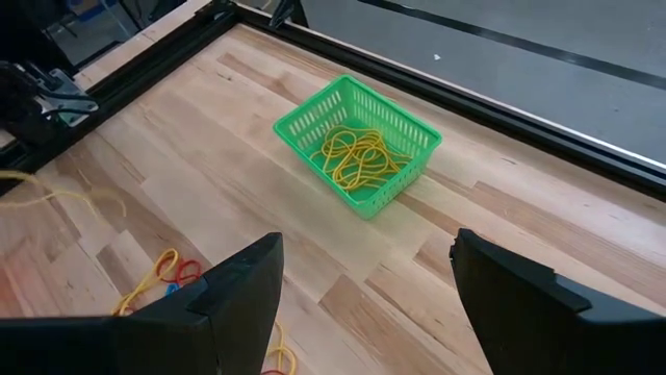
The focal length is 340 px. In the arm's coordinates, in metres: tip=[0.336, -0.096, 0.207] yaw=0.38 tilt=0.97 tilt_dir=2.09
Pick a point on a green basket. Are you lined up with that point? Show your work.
Green basket: at (348, 104)
Spot straight below the gripper: (405, 352)
Error right in the picture: about -0.040 m
Error up in the picture: about 0.278 m
Picture right, in the arm's axes = (cos(yaw), sin(yaw)) = (cos(0.38), sin(0.38)) = (0.929, 0.371)
Picture up, in the arm's axes = (-sin(yaw), cos(yaw)) = (-0.371, 0.929)
Move = error right * picture right + error up * picture up = -0.040 * (0.929, 0.371) + 0.278 * (-0.371, 0.929) = (-0.140, 0.243) m
Goal = tip + move = (0.336, -0.096) + (-0.140, 0.243) = (0.196, 0.147) m
Length of the move = sqrt((-0.140)^2 + 0.243^2) = 0.280 m
Lined up (within 0.02 m)? 0.280 >= 0.02, so no
